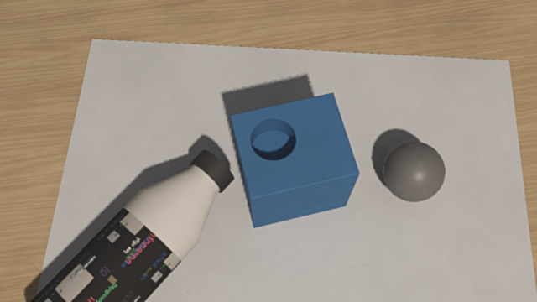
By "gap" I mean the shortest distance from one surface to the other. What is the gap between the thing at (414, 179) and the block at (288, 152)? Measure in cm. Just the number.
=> 2.8
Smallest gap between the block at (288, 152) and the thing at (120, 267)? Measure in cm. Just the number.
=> 0.6
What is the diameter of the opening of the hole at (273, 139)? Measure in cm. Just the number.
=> 2.9
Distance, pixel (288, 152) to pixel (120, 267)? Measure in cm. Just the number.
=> 12.7
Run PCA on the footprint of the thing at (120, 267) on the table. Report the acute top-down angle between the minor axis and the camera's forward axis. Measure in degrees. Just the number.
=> 50
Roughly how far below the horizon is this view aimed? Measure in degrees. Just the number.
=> 68
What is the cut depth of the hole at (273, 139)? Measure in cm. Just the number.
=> 1.8
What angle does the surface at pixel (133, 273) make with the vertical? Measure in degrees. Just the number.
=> 53
